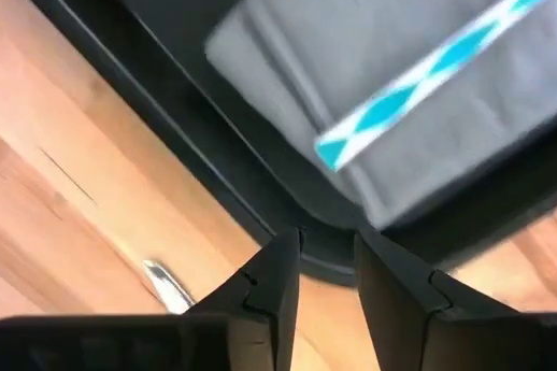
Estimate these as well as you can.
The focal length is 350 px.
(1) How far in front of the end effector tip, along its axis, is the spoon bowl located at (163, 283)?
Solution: 0.071 m
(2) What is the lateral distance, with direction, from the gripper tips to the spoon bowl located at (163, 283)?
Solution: left by 0.090 m
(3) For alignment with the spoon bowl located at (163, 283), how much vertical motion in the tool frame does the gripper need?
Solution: down by 0.065 m
